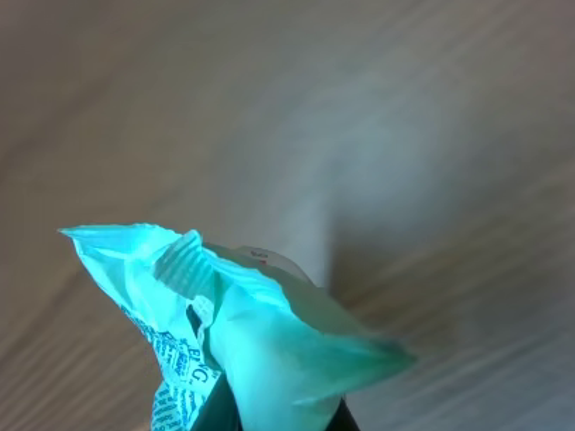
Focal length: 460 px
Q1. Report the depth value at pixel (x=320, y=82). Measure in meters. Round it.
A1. 0.27 meters

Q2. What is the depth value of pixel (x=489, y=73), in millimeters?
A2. 248 millimeters

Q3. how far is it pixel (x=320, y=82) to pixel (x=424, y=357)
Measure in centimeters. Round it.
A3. 17 centimeters

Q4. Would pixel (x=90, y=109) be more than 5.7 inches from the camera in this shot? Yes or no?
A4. yes

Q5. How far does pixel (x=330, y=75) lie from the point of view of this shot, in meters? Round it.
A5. 0.27 meters

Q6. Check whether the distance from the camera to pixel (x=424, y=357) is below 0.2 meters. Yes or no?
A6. no

